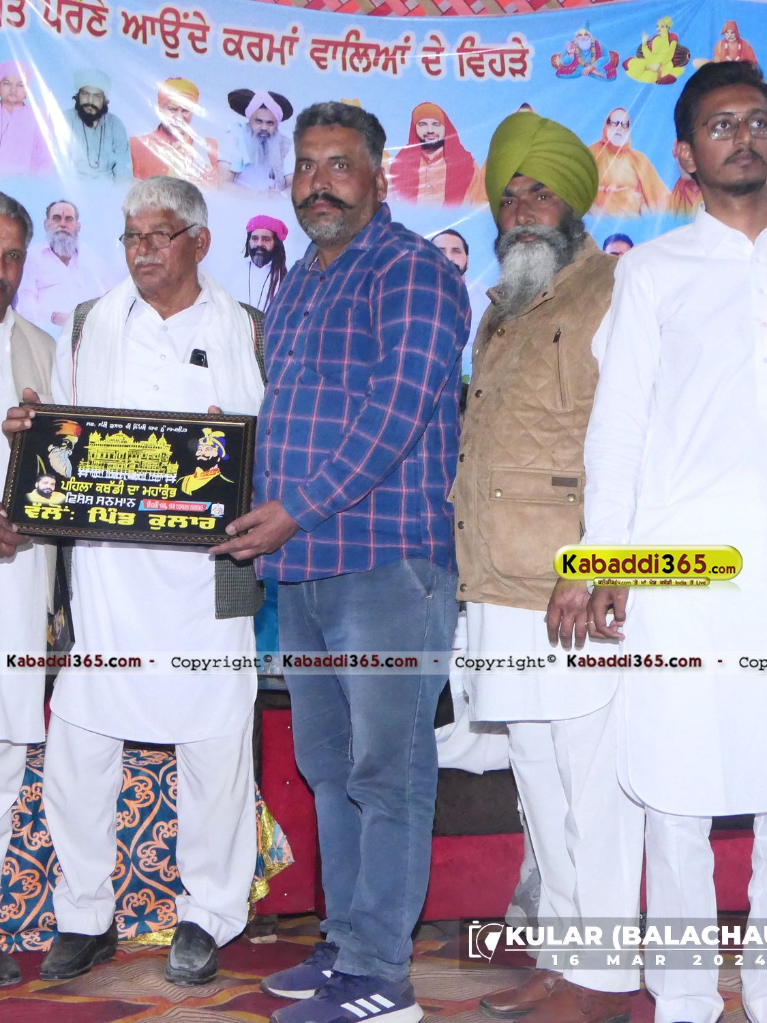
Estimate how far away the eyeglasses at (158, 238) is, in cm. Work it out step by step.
Edges: (119, 237), (199, 229)
Real size ≈ 16.2 cm
Size in pixels = √((199 − 119)² + (237 − 229)²) = 80 px
Focal length ≈ 1870 px
Distance = focal length × real size ÷ size in pixels = 1870 × 16.2 ÷ 80 = 378.7 cm
